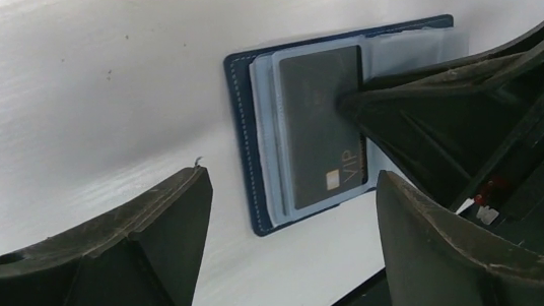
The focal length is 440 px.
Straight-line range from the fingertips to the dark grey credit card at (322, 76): 10.4 cm.
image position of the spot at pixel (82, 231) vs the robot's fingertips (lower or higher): Lower.
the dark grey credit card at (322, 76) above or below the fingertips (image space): Above.
